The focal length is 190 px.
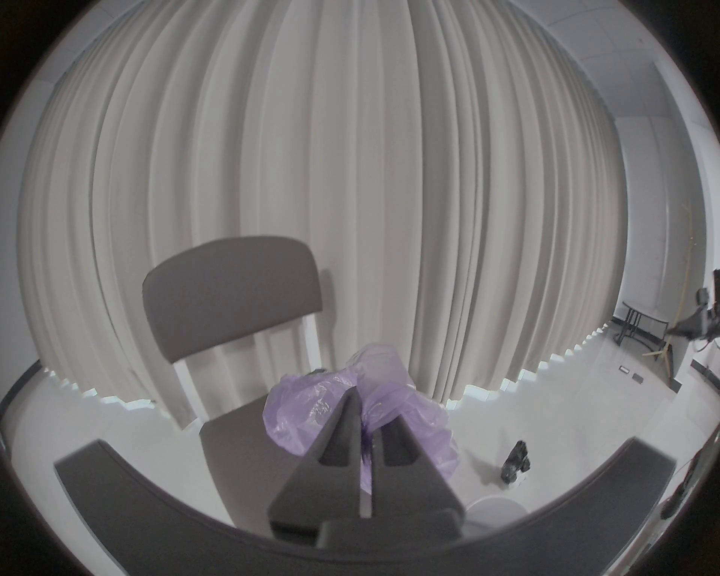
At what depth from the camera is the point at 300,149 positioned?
1.580ft

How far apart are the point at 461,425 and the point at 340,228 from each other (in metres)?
0.995

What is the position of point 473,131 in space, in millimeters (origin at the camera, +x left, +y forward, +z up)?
(-380, 478, 526)

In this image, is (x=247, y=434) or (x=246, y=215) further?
(x=246, y=215)

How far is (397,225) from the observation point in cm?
57.3

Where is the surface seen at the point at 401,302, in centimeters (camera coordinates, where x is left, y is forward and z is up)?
(-13.6, 63.6, -4.2)

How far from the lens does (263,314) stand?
0.406 m

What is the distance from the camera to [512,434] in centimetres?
61.7

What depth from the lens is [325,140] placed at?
478 mm

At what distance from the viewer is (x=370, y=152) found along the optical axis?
492 mm

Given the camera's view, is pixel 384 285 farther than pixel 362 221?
Yes

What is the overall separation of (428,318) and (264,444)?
62.9 cm

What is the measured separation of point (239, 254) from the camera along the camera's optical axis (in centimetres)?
35.8

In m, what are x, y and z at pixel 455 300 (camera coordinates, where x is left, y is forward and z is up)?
(-0.332, 0.638, -0.038)

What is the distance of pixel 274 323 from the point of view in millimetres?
429

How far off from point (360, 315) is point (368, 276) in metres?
0.126

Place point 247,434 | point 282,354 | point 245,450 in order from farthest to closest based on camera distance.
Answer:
point 282,354
point 247,434
point 245,450

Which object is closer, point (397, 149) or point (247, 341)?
point (397, 149)

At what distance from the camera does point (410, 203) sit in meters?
0.534

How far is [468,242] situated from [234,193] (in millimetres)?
741

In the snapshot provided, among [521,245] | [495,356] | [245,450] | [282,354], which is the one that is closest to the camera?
[245,450]

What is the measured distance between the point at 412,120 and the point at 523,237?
2.160 ft

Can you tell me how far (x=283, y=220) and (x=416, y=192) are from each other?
389 millimetres
